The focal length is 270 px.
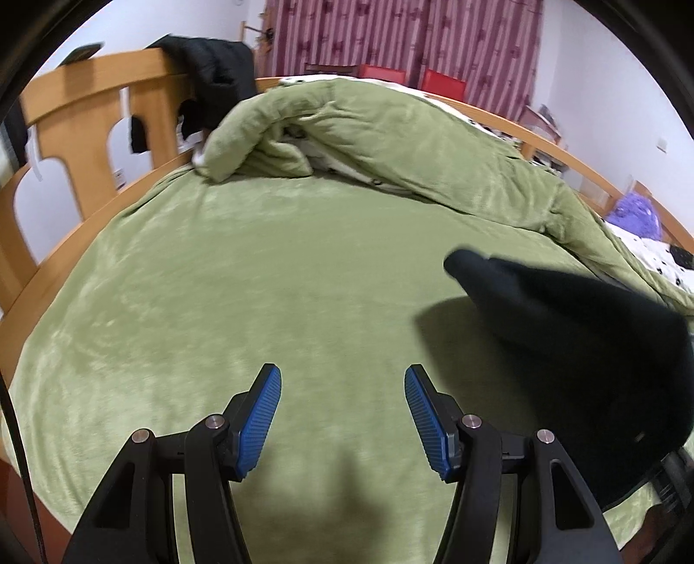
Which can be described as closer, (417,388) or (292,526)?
(417,388)

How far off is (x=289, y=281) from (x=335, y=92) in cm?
46.1

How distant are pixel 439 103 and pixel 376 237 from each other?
621 mm

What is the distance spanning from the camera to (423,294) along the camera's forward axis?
1.142ft

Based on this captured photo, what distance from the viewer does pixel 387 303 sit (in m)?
0.331

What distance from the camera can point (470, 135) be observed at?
24.19 inches

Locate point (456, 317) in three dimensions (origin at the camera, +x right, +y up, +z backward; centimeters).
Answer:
(14.8, -2.0, -32.6)

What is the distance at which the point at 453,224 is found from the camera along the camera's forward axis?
0.504 m

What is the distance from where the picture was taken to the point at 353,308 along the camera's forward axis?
0.317 m

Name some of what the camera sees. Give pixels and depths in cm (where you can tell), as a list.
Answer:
- bed [260, 304]: 30.6 cm
- dark shirt [564, 343]

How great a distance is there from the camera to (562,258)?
19.78 inches

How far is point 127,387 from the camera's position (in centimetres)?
20.2

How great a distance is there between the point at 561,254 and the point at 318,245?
2.048ft

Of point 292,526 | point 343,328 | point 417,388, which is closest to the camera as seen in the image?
point 417,388

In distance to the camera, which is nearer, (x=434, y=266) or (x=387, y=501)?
(x=387, y=501)

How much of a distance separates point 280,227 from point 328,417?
1.036 ft

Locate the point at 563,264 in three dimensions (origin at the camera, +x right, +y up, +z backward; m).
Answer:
(0.541, 0.091, -0.484)

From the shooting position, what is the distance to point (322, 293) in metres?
0.328
